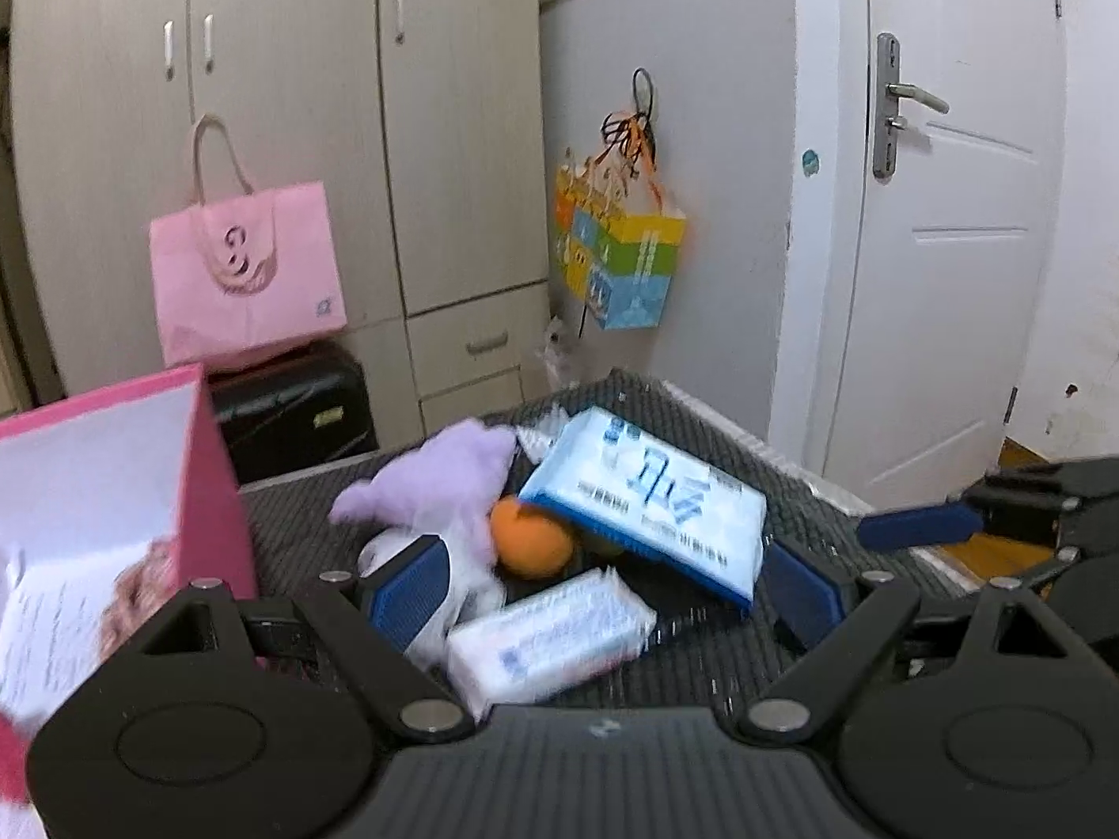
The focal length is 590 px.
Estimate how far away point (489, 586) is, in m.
0.266
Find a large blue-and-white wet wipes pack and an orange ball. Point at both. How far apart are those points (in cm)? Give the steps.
Large blue-and-white wet wipes pack: pixel (608, 476), depth ≈ 29.0 cm
Orange ball: pixel (534, 544), depth ≈ 28.9 cm
Gap in the image plane ≈ 5.1 cm
Depth gap = 29.0 - 28.9 = 0.1 cm
Total distance = √(gap in the image plane² + depth gap²) = √(5.1² + 0.1²) = 5.1 cm
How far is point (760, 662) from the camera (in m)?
0.248
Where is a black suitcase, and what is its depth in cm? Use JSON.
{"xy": [297, 412], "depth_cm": 82.7}
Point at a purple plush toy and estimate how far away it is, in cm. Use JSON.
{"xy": [450, 480], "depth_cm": 32.5}
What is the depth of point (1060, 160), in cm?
102.0
